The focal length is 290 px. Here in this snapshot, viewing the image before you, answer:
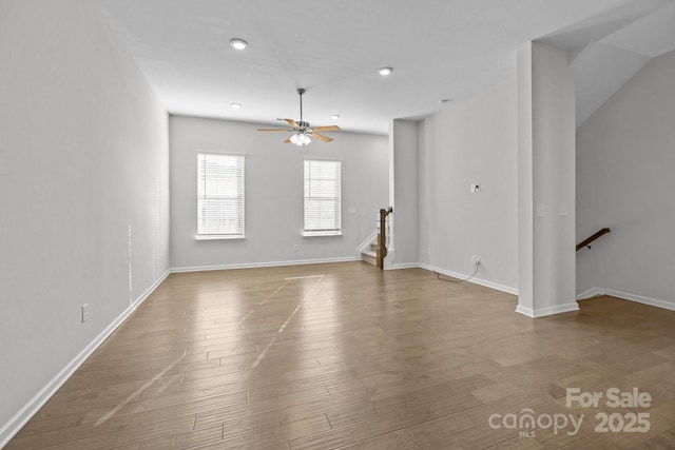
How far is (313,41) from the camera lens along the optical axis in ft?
10.4

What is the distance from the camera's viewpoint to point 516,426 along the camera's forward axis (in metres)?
1.56

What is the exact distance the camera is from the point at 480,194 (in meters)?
4.66

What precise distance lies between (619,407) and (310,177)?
19.2 ft

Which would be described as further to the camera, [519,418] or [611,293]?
[611,293]

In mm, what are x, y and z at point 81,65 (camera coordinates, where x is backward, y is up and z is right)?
(-2281, 1241, -1993)

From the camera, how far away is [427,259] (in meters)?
5.96

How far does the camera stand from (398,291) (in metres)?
4.28

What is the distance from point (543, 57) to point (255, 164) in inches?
199

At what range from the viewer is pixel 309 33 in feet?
9.85

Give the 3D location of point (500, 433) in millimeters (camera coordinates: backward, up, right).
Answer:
(-1502, -1071, 836)

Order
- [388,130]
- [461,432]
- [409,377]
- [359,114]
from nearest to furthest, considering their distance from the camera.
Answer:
[461,432] → [409,377] → [359,114] → [388,130]

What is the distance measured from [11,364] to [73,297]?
2.26 ft

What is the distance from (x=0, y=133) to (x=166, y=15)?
194cm

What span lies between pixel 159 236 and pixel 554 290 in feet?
18.4

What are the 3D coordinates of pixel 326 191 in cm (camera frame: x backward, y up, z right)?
(-679, 78, -26)

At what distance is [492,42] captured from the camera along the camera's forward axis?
126 inches

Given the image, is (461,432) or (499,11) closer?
(461,432)

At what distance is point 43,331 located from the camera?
5.94 ft

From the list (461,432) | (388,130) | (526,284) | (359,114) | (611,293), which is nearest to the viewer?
(461,432)

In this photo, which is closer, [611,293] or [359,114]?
[611,293]

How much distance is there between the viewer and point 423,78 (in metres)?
4.10

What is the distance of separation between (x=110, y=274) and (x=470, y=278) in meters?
4.83
